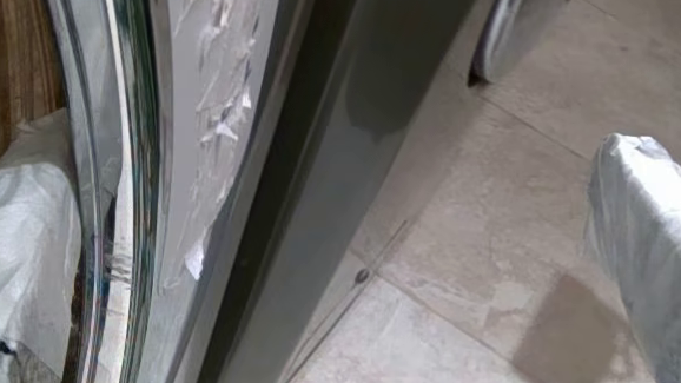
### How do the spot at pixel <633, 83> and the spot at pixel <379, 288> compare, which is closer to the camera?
The spot at pixel <379, 288>

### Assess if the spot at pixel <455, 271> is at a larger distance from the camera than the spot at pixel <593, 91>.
No

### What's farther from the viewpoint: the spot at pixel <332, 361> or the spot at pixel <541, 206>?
The spot at pixel <541, 206>

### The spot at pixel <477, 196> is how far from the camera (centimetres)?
Around 96 centimeters

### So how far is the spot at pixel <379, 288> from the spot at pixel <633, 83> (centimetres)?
Around 62 centimeters

